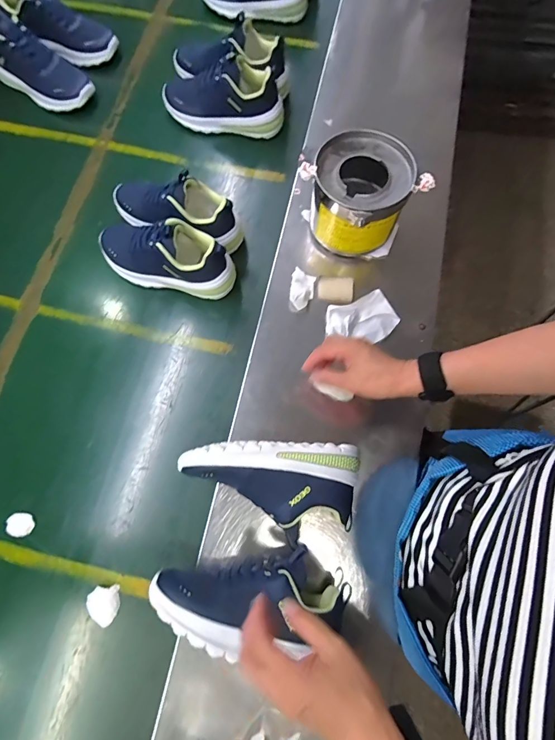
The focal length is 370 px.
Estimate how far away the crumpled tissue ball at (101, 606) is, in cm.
48.7
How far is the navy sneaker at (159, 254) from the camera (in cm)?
56.8
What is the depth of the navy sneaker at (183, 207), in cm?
60.0
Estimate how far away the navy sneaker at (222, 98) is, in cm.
66.0
